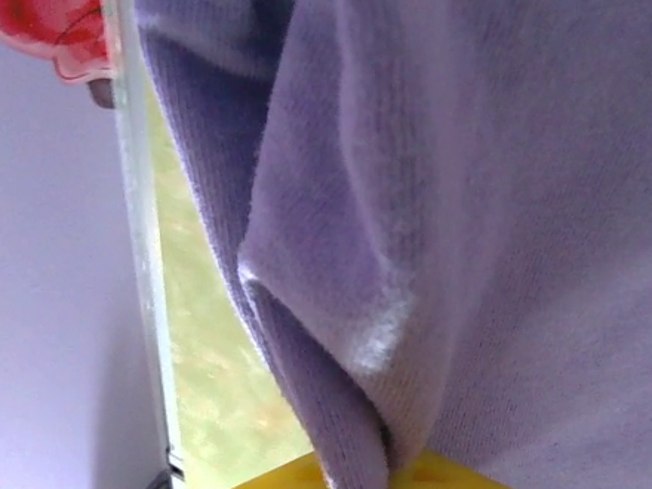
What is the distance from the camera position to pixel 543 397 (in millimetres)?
102

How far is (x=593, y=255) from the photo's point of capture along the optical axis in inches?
3.70

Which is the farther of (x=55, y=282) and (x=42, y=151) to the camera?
(x=55, y=282)

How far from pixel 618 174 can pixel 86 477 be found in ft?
1.194

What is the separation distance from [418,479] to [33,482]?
1.037ft

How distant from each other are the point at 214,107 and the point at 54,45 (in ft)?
0.725

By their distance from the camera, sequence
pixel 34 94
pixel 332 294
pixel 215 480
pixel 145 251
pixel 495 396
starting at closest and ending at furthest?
pixel 332 294, pixel 495 396, pixel 34 94, pixel 215 480, pixel 145 251

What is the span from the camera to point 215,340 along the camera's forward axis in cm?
24.4

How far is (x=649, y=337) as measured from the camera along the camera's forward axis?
0.101m

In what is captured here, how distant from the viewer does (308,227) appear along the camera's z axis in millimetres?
69

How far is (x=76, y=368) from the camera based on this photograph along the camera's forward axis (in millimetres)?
324

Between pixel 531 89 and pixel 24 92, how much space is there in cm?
23.5

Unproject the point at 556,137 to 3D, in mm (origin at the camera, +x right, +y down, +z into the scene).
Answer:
(35, -16, 86)

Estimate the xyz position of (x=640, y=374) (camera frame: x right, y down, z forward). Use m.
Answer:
(0.059, 0.024, 0.104)

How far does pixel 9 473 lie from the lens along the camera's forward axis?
30.8cm

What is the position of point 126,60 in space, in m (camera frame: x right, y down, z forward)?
(-0.090, -0.083, 0.271)

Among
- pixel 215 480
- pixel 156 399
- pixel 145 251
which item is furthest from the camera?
pixel 156 399

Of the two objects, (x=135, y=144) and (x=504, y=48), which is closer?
(x=504, y=48)

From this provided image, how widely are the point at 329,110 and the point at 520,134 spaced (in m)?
0.032

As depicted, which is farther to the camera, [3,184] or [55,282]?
[55,282]

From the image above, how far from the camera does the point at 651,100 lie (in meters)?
0.087

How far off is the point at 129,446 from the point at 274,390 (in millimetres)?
195

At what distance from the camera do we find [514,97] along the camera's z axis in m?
0.081
